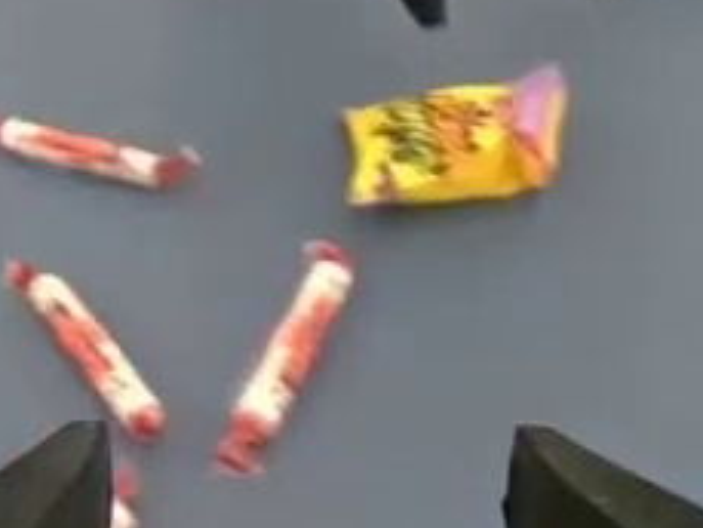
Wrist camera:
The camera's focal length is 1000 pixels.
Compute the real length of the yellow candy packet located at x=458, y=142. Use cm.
7.3 centimetres

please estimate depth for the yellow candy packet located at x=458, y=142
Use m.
0.332 metres

